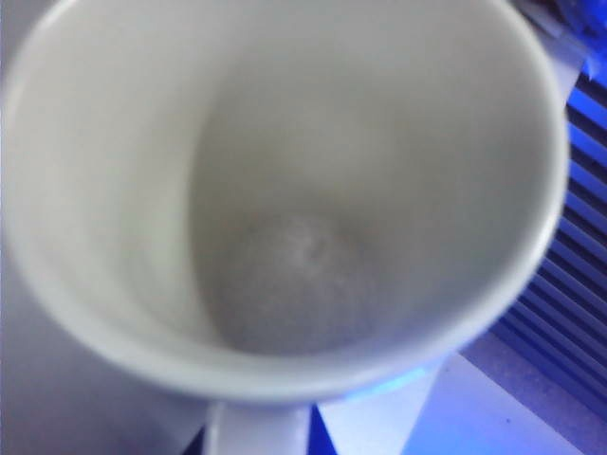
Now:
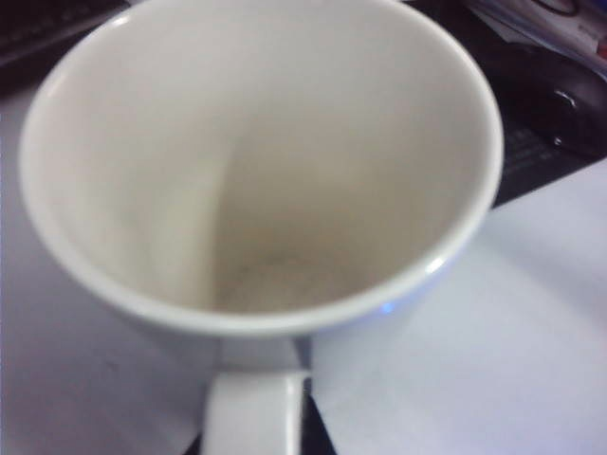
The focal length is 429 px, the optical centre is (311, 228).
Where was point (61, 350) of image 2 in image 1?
out of view
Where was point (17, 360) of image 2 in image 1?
out of view
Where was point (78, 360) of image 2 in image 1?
out of view
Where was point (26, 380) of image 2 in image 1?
out of view
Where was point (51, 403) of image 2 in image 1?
out of view
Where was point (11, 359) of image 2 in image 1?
out of view
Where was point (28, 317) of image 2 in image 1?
out of view
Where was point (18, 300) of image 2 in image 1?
out of view
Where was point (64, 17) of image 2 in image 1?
out of view
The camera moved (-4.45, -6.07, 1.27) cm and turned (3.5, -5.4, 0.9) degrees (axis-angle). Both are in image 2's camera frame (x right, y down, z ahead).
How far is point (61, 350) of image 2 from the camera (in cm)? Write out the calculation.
Match in image 1: out of view, so can't triangulate
Depth ≈ 17.1 cm
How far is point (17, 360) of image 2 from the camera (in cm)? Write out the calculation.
Match in image 1: out of view, so can't triangulate
Depth ≈ 16.5 cm
